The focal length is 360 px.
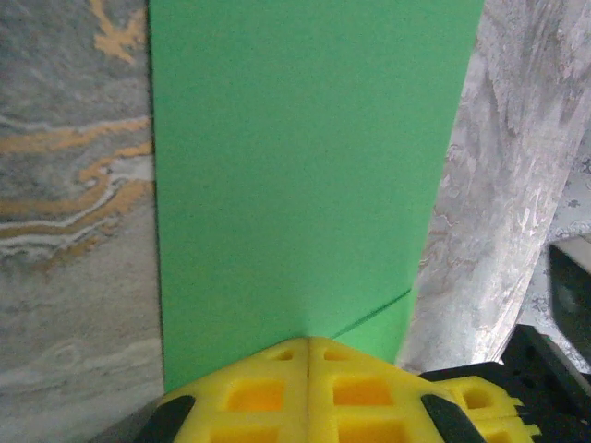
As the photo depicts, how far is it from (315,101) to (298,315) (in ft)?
0.160

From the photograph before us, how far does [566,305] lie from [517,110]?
0.103m

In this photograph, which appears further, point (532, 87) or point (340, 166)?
point (532, 87)

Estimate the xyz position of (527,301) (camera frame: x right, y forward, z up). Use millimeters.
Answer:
(386, 608, -134)

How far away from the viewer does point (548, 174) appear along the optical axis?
333 millimetres

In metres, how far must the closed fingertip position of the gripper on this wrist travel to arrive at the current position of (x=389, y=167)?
0.055

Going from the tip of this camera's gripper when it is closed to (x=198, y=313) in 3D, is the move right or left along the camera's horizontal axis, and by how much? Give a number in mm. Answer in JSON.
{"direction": "left", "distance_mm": 19}

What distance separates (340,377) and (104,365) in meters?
0.041

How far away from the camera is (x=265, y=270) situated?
0.241 feet

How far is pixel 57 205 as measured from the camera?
42mm

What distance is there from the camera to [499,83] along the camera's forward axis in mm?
149

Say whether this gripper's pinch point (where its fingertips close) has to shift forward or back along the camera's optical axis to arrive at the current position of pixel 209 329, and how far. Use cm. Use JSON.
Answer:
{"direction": "back", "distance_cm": 2.6}

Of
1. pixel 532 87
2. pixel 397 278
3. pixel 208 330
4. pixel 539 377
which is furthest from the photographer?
pixel 532 87

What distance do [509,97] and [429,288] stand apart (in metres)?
0.096

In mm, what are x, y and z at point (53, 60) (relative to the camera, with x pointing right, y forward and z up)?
(-26, 38, 17)

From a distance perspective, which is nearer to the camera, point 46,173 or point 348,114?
point 46,173

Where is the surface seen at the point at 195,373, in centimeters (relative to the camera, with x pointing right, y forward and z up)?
(-2.0, 6.8, -2.8)

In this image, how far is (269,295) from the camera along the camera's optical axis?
0.077 meters

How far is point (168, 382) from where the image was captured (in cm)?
6.4

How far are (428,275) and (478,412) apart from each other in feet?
0.179

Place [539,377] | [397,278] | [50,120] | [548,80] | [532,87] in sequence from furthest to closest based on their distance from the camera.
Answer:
[548,80], [532,87], [539,377], [397,278], [50,120]

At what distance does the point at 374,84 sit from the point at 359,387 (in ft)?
0.212

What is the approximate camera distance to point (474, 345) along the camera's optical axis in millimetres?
315

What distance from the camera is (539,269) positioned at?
0.589m

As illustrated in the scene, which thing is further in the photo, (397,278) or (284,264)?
(397,278)

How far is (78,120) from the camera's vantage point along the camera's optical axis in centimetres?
4.1

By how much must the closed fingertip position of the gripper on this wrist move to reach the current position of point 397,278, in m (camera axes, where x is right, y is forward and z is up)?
(0.033, 0.035, 0.015)
